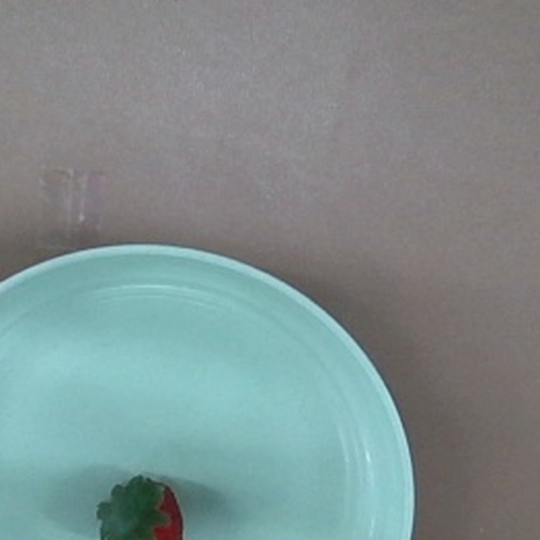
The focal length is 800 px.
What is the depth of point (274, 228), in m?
0.30
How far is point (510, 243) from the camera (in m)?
0.30
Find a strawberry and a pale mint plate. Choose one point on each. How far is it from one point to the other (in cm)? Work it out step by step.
Strawberry: at (140, 520), depth ≈ 29.2 cm
Pale mint plate: at (171, 366), depth ≈ 30.1 cm
Offset in the image plane ≈ 5.7 cm
Depth offset = 30.1 - 29.2 = 0.9 cm
Straight-line distance = sqrt(offset in the image plane^2 + depth offset^2) = sqrt(5.7^2 + 0.9^2) = 5.8 cm
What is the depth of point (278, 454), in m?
0.31
